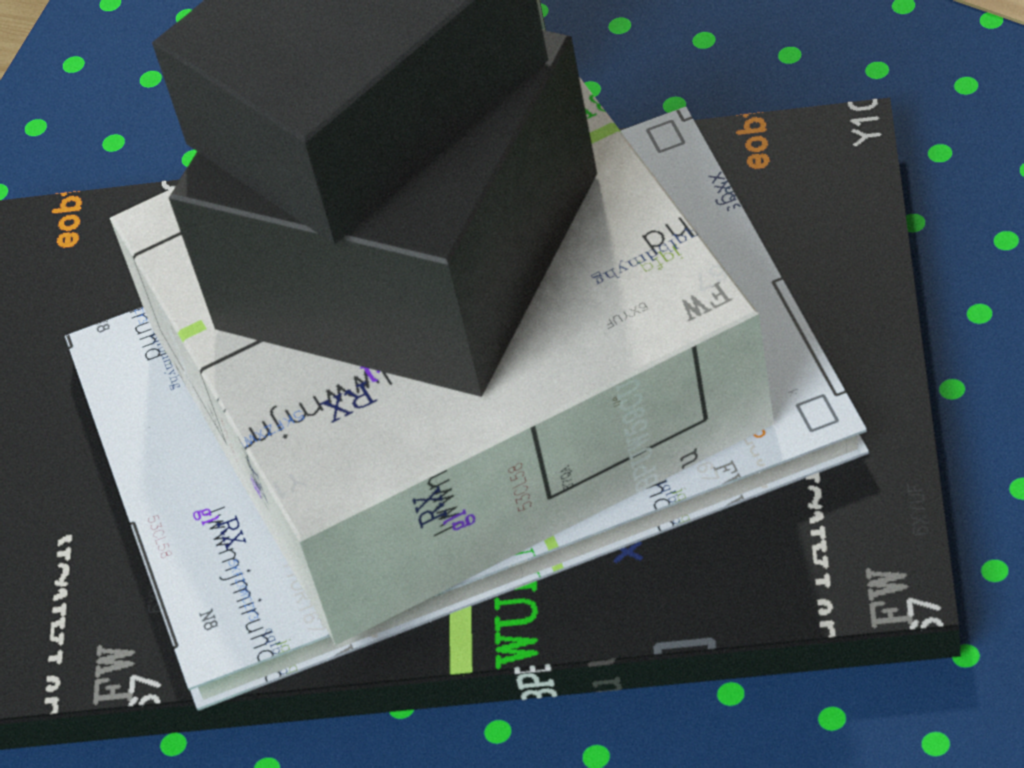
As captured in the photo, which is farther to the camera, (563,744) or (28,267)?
(28,267)

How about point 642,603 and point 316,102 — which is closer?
point 316,102

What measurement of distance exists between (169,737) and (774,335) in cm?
17.8

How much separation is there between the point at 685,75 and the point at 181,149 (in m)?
0.142

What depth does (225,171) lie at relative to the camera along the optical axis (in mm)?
713

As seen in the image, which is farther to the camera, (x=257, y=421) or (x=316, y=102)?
(x=257, y=421)

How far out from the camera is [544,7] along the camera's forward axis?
2.935 ft

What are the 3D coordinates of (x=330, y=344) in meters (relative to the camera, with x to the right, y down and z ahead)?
(-0.042, -0.009, 0.734)

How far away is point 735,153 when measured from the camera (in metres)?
0.833

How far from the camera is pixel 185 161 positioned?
878mm

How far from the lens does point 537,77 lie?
0.717 metres

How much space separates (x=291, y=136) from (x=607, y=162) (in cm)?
11.7

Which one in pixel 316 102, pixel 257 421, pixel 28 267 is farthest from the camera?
pixel 28 267

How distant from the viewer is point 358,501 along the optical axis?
0.713m

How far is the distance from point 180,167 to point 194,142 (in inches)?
6.45

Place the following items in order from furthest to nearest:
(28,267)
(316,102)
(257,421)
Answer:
(28,267) > (257,421) > (316,102)

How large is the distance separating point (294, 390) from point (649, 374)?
8.3 centimetres

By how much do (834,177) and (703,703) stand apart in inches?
6.13

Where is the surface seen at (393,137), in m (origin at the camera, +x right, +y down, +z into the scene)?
(-0.026, -0.054, 0.690)

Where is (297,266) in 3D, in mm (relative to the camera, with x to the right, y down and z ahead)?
(-48, -27, 713)

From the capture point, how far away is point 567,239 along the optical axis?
2.466ft

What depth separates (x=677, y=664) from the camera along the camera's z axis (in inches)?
29.26

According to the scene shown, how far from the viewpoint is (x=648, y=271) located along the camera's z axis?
74.2cm
